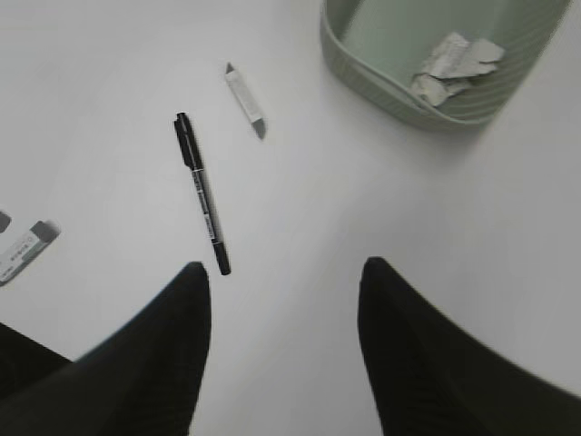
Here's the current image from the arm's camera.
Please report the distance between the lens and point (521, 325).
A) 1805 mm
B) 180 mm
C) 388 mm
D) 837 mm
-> C
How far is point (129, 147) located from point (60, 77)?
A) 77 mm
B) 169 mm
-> A
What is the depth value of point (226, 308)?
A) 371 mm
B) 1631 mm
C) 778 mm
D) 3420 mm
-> A
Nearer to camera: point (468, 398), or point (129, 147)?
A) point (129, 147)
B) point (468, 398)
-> B
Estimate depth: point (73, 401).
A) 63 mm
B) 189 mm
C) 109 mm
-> A
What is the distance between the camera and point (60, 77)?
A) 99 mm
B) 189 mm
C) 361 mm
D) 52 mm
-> C
